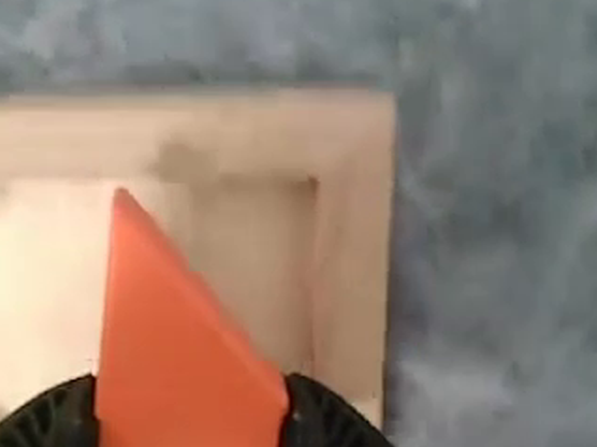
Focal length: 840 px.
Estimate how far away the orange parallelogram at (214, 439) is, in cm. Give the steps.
Real size: about 2.5 cm
Opposite edges: (101, 429), (278, 445)
Size in the image = sqrt((278 - 101)^2 + (445 - 429)^2) = 178 px
Distance = focal length * real size / size in the image = 840 * 2.5 / 178 = 11.8 cm
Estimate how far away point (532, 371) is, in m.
0.137
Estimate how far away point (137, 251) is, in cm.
10.8
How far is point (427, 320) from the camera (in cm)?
13.3
